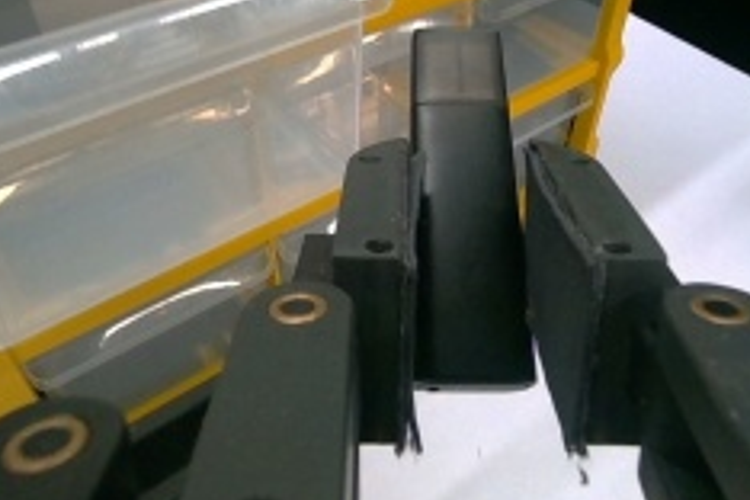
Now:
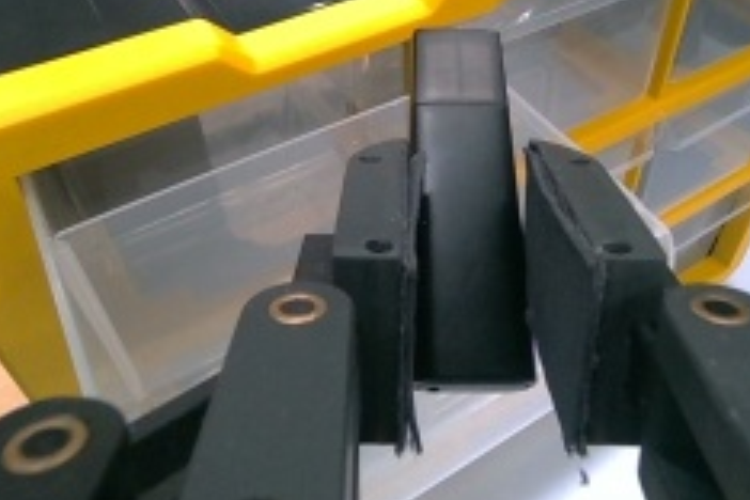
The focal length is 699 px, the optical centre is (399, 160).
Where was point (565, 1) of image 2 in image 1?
out of view
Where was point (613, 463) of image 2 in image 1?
hidden
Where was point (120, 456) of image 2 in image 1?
on the gripper
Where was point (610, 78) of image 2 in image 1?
out of view
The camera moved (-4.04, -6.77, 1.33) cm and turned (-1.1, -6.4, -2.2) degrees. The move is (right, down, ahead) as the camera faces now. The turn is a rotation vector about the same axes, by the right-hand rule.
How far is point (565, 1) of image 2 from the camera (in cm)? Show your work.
Same point in image 1: out of view, so can't triangulate
Depth by eye ≈ 22.5 cm
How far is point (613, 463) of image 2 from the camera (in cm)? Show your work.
Same point in image 1: hidden, so can't triangulate
Depth by eye ≈ 40.5 cm
